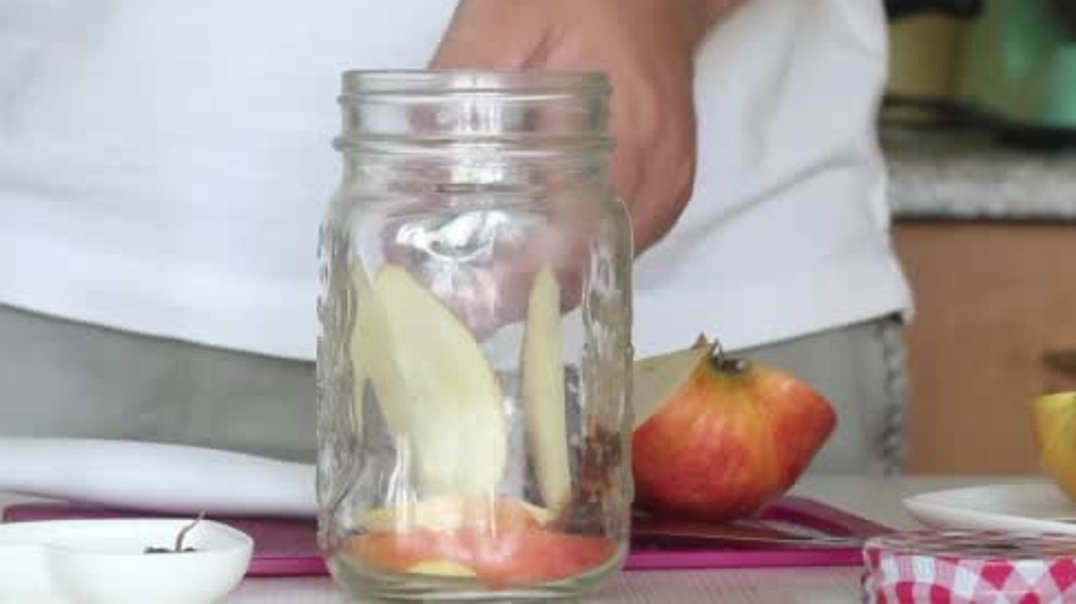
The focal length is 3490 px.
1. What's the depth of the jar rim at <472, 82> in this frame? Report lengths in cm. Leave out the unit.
92.3
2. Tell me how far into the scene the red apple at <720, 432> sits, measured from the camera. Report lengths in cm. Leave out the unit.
103.8
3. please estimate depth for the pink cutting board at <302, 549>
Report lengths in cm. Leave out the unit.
98.5
